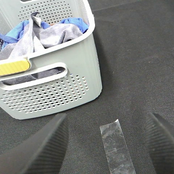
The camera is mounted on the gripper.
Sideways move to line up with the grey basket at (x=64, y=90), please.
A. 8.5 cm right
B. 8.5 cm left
B
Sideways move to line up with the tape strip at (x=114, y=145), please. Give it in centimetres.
1.9 cm right
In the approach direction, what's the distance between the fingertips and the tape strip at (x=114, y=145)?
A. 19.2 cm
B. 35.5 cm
A
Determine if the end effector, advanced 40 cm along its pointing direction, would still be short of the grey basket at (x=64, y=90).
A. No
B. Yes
A
